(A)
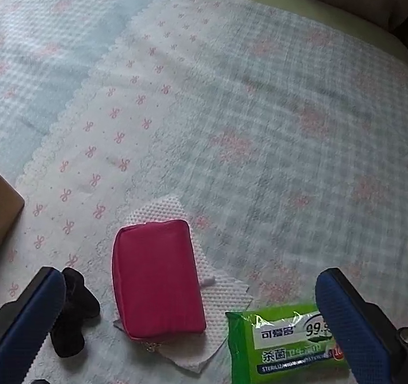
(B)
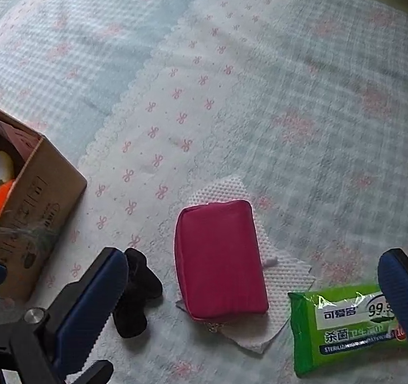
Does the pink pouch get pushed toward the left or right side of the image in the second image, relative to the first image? right
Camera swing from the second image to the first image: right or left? right
